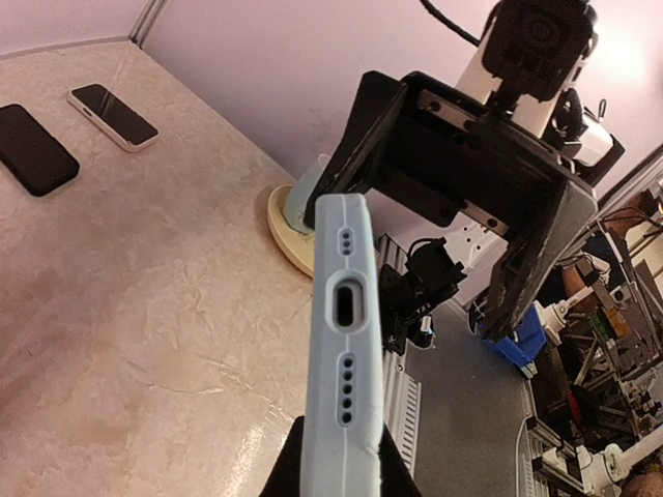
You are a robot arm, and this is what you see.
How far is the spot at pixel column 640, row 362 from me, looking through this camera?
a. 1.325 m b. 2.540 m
b
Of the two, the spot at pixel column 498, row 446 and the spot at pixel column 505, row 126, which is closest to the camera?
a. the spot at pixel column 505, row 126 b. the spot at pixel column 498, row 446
a
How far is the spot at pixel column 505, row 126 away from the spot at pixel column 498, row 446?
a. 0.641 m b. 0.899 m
a
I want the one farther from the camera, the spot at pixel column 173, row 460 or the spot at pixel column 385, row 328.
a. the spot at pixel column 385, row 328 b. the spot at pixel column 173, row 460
a
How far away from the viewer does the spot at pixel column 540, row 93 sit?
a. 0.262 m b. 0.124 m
b
